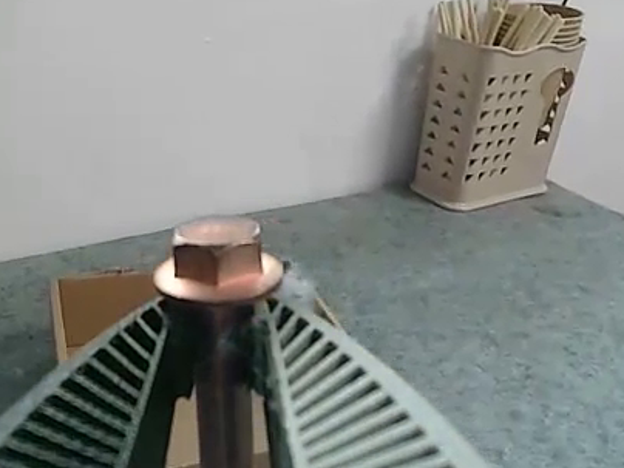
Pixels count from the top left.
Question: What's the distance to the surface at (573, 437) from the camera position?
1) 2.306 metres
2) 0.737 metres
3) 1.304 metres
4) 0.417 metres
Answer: 4) 0.417 metres

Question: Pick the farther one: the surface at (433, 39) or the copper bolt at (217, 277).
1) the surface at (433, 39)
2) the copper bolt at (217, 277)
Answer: 1) the surface at (433, 39)

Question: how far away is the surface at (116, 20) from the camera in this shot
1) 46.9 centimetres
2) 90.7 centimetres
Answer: 1) 46.9 centimetres

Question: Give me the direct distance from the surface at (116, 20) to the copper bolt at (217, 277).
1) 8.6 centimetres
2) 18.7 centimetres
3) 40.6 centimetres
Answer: 3) 40.6 centimetres

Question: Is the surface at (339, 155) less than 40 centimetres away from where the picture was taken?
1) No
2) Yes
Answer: 1) No

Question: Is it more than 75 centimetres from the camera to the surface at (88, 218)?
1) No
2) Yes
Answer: 1) No

